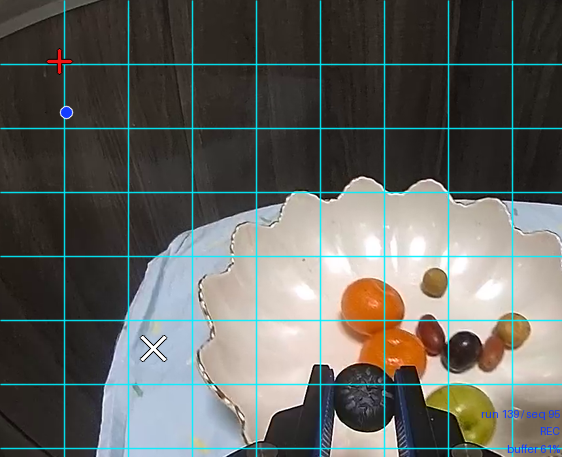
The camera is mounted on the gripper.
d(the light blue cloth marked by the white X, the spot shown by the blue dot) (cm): 24
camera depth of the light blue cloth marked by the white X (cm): 30
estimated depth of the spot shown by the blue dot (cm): 35
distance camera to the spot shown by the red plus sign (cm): 32
